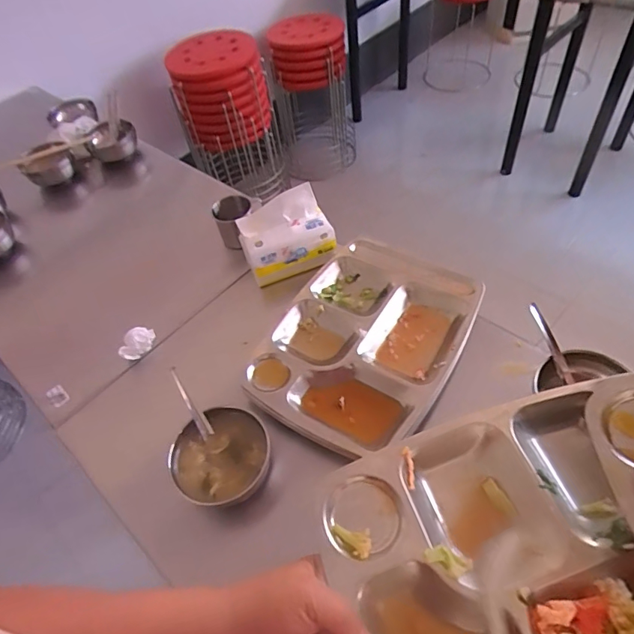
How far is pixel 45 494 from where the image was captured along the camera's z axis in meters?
1.385

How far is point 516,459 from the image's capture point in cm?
39.2

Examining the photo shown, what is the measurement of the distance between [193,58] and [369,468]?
1.651 m

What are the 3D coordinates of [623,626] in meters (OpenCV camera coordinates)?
(0.216, 0.218, 0.327)

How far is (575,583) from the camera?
1.123 ft

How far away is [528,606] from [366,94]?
8.972ft

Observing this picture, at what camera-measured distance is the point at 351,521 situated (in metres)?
0.371

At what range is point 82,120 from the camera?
3.869 feet

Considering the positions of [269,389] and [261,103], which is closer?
[269,389]

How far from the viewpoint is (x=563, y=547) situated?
1.154ft

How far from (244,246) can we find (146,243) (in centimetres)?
72.9

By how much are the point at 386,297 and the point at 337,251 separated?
0.122m

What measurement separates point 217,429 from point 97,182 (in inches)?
33.89

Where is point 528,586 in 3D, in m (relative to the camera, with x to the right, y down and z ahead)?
(0.154, 0.196, 0.337)

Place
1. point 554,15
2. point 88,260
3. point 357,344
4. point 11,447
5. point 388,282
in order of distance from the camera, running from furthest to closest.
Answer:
point 554,15
point 11,447
point 88,260
point 388,282
point 357,344

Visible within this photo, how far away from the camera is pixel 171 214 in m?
1.297

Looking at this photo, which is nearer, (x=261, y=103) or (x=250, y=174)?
(x=261, y=103)

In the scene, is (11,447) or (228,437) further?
(11,447)

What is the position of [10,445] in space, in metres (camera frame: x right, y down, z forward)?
(-1.026, 0.431, 1.539)

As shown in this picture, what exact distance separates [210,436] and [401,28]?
2.545m

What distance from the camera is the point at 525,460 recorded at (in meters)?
0.389

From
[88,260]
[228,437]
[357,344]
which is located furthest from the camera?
[88,260]

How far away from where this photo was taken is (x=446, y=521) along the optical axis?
38.7 centimetres
